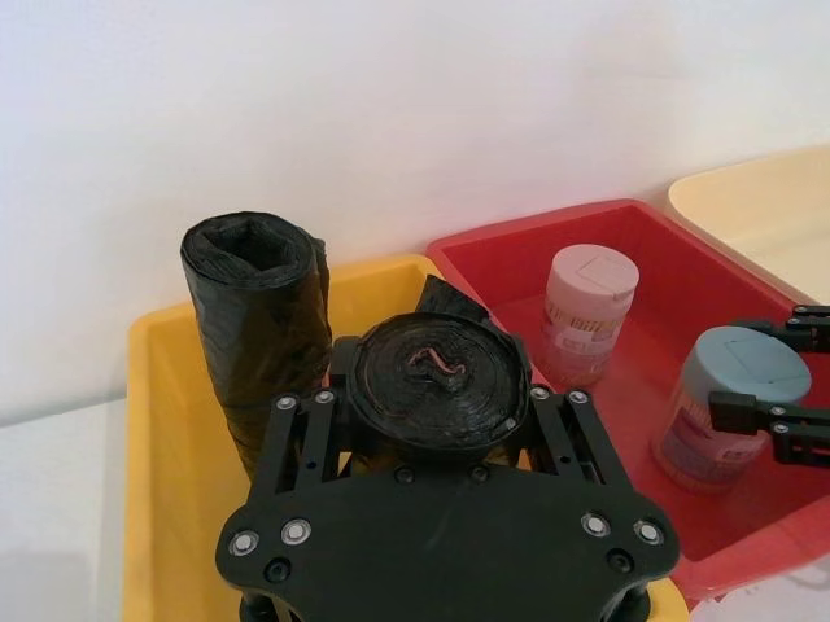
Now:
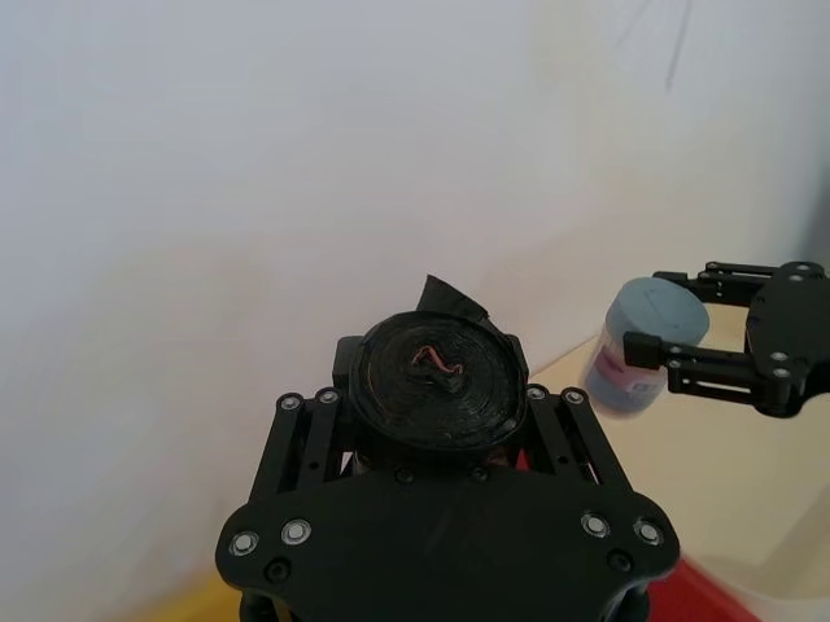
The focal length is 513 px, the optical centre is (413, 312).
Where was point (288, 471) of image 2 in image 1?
on the gripper
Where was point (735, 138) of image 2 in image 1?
out of view
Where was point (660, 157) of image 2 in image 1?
out of view
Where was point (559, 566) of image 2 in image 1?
on the gripper
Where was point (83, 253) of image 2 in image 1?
out of view
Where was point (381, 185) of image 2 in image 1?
out of view
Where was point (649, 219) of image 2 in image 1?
out of view
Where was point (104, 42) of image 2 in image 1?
out of view
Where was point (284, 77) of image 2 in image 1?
out of view
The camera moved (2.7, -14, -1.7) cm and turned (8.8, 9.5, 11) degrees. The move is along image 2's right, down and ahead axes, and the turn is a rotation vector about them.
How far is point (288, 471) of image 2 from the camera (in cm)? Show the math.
Same point in image 1: it moves with the camera, so can't triangulate
Depth by eye: about 13.6 cm
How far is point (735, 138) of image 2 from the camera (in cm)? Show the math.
Same point in image 1: out of view, so can't triangulate
Depth by eye: about 56.3 cm
